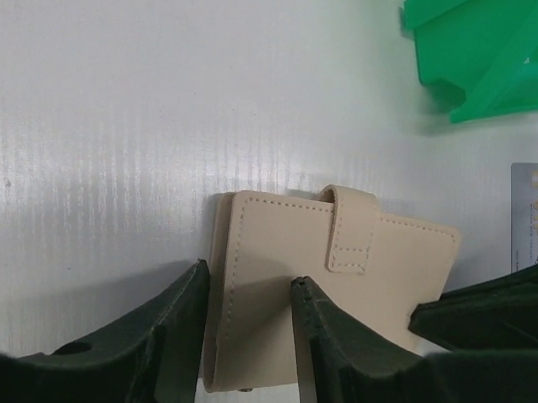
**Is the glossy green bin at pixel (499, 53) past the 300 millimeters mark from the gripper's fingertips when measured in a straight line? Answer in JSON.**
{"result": false}

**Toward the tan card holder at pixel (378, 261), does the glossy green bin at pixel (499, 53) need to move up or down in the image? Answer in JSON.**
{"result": "down"}

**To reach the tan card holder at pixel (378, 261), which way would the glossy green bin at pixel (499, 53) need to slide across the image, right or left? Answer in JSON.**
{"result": "left"}

